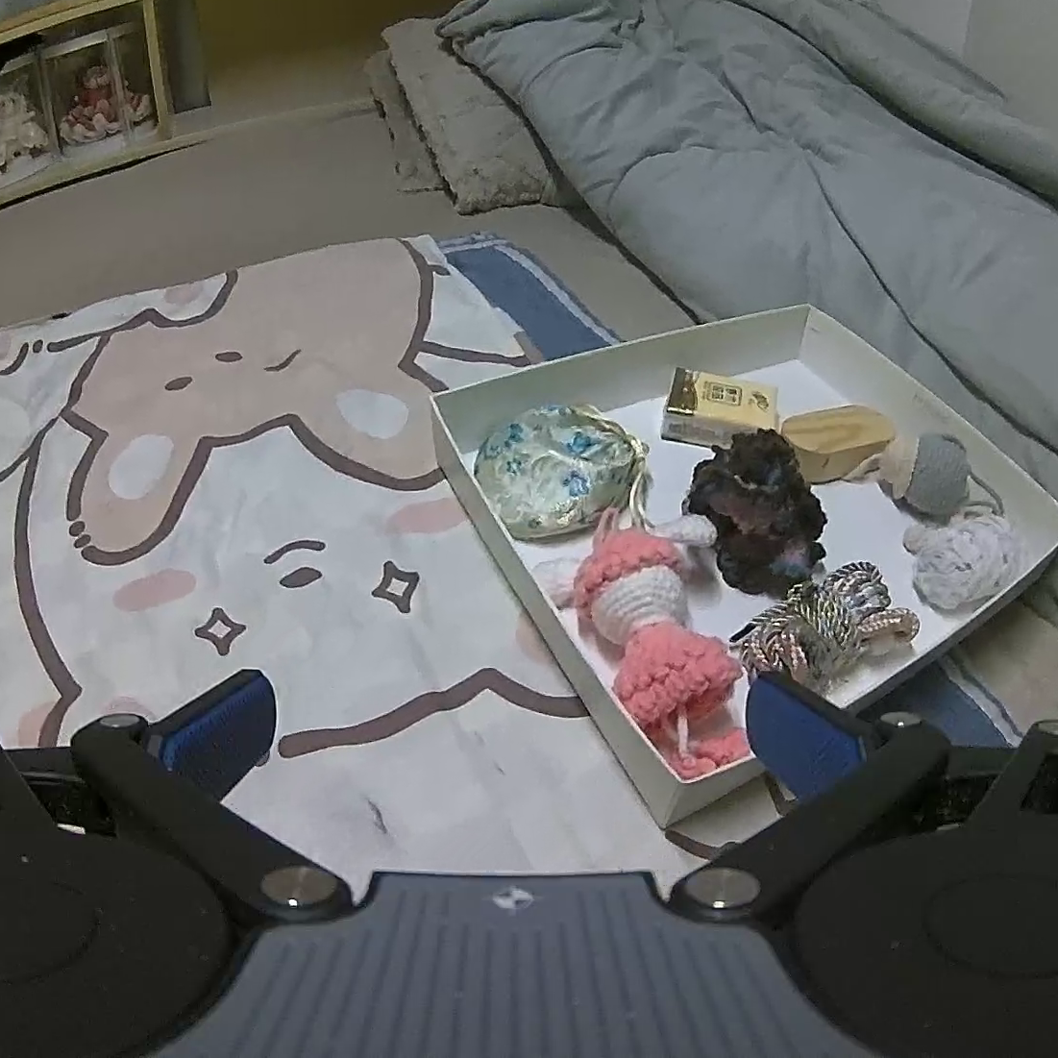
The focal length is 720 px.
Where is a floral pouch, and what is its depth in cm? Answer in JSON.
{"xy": [561, 473], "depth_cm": 39.0}
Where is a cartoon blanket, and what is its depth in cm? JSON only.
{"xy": [129, 502], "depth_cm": 41.1}
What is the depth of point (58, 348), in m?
0.535
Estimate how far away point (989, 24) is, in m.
0.638
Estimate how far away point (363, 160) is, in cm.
89.8
